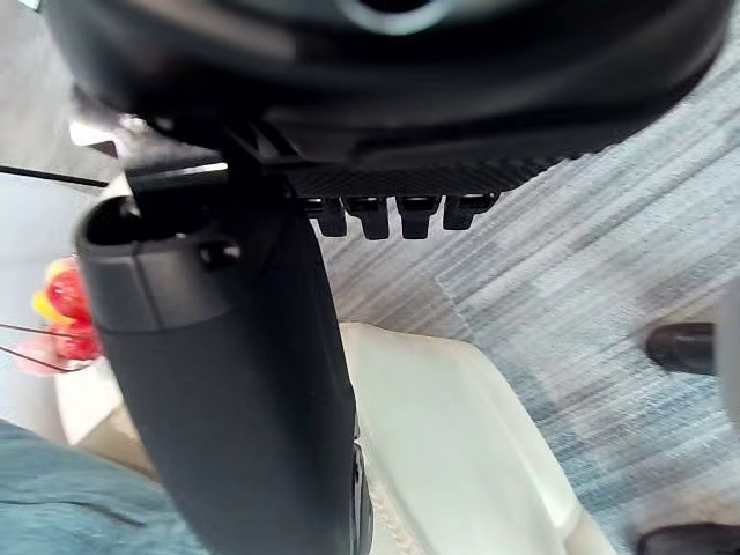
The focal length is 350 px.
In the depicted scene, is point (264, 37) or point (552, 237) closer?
point (264, 37)

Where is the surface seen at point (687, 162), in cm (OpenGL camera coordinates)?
(45.8, 17.9, -51.0)

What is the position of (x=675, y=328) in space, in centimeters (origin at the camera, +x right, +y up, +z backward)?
(39.9, -6.1, -46.4)

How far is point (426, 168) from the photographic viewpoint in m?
0.069

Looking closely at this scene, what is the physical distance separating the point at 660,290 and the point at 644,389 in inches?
5.62

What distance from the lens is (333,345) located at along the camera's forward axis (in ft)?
0.231

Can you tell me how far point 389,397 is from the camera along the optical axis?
0.738ft

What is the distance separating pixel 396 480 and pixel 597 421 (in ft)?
1.512

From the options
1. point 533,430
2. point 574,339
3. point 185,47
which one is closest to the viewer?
point 185,47

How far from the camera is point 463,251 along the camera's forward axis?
0.655m

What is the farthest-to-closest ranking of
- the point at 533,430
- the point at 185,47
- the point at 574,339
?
the point at 574,339 → the point at 533,430 → the point at 185,47

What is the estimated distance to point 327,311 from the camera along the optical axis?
70 millimetres

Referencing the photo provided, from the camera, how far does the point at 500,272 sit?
0.615 metres

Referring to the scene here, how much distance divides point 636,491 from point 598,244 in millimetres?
357

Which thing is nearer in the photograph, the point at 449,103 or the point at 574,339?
the point at 449,103

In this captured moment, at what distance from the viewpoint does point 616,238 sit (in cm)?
53.8

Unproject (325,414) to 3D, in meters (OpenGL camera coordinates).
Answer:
(-0.010, -0.024, -0.065)

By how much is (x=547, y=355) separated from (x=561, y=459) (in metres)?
0.154

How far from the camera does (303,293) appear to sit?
0.060 meters

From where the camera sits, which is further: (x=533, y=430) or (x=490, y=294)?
(x=490, y=294)

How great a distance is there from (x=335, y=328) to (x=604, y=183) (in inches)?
24.95

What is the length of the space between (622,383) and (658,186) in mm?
299

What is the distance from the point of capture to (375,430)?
0.197 m
